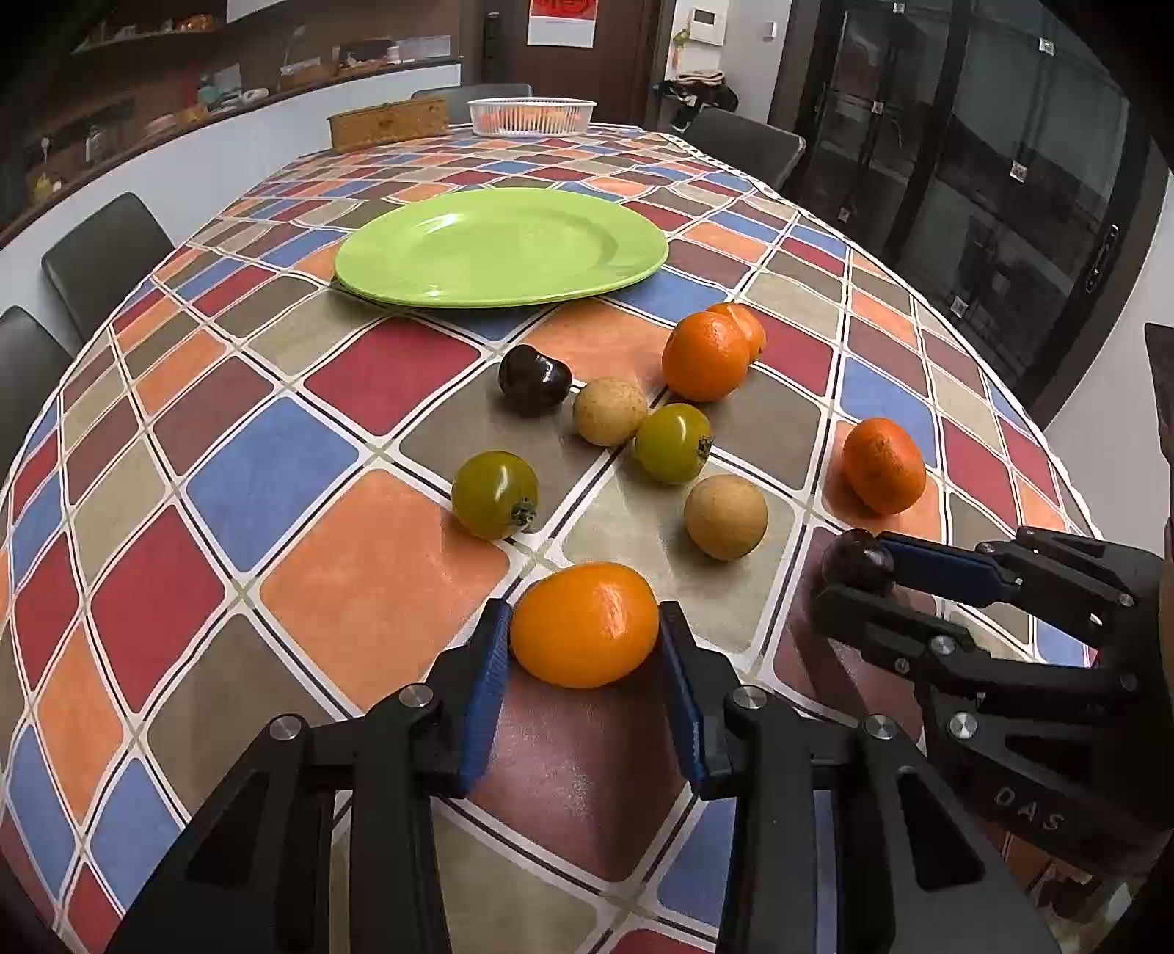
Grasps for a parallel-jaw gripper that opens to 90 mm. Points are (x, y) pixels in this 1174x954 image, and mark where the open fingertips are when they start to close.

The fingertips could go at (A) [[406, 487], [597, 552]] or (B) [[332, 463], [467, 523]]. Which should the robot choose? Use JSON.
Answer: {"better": "A", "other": "finger_hits_object"}

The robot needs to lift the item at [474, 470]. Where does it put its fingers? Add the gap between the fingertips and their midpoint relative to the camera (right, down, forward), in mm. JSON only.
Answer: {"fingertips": [[421, 521], [574, 501]], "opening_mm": 50, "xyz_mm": [-27, 4, 142]}

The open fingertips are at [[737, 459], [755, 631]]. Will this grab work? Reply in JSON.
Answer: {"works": true}

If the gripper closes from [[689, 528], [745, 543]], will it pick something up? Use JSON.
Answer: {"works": false, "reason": "too_narrow"}

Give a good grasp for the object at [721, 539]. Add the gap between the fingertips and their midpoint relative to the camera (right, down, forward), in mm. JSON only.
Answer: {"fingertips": [[619, 531], [801, 528]], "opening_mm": 68, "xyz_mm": [45, 10, 146]}

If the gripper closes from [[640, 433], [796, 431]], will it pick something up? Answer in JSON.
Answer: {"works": false, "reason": "misses"}

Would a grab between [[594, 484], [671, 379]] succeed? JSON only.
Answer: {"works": false, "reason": "finger_hits_object"}

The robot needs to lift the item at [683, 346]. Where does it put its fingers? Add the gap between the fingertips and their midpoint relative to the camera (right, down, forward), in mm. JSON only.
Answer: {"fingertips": [[627, 399], [753, 363]], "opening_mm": 75, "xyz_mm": [50, -53, 188]}

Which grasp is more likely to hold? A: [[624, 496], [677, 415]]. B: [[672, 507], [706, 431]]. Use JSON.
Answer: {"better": "A", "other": "blocked"}

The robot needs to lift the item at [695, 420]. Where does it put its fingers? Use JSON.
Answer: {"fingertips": [[546, 412], [732, 470]]}

